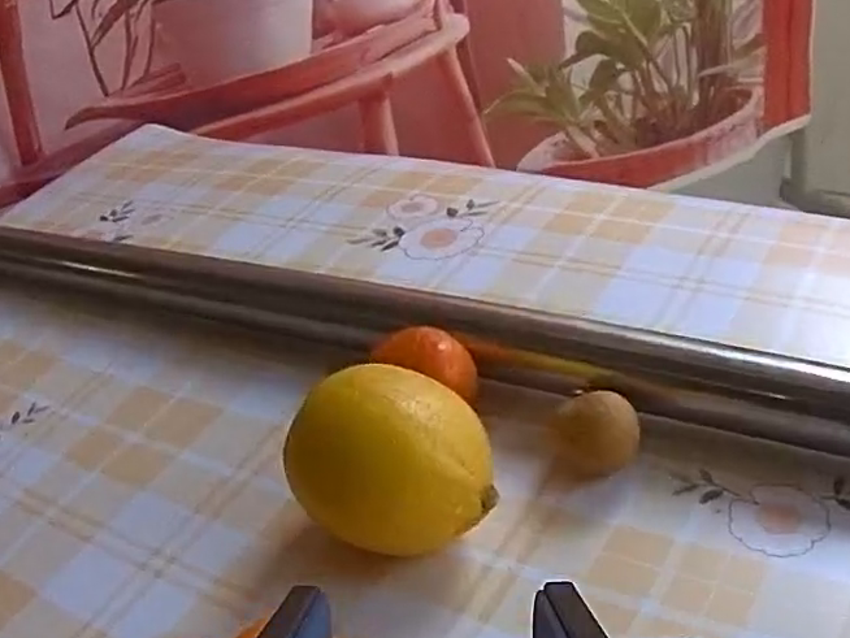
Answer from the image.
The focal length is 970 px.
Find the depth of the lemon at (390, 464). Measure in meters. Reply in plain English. Looking through the camera, the lemon at (390, 464) is about 0.27m away.
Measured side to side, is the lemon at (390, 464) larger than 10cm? No
